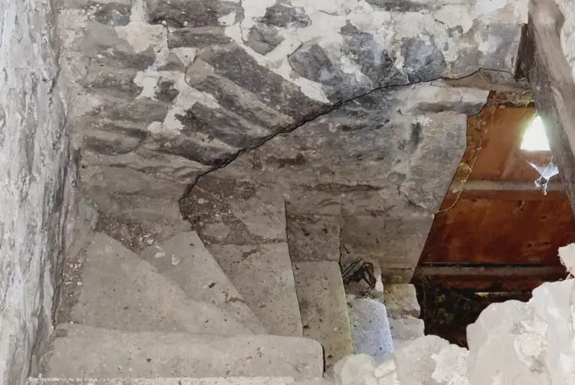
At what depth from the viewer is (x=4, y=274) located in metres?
1.71

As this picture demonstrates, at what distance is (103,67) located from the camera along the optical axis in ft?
7.98

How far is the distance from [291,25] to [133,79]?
61cm

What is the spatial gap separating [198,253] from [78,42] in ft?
3.36

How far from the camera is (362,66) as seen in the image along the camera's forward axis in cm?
251

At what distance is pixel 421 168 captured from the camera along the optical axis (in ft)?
11.4

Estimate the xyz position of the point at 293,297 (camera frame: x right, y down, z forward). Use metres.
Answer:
(0.03, 0.48, 3.15)

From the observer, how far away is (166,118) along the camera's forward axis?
2.68 metres

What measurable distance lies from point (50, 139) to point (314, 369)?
3.77ft

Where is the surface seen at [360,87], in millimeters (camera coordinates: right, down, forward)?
(267, -390, 2588)

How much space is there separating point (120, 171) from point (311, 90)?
90 centimetres

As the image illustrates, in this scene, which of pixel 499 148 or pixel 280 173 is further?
pixel 499 148

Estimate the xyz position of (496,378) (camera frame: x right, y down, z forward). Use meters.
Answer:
(0.43, 0.39, 1.44)

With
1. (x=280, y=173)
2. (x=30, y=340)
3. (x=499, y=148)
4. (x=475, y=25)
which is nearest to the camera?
(x=30, y=340)

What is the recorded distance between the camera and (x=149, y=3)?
2.29m

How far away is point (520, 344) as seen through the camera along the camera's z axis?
1424mm

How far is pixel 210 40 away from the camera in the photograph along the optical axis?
7.91ft

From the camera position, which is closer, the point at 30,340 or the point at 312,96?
the point at 30,340

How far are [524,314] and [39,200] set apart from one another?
145 centimetres

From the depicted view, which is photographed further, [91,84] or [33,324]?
[91,84]

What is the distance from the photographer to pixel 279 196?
3.51 metres

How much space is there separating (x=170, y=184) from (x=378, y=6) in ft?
3.92

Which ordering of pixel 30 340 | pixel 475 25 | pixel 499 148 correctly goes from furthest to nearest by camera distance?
pixel 499 148
pixel 475 25
pixel 30 340
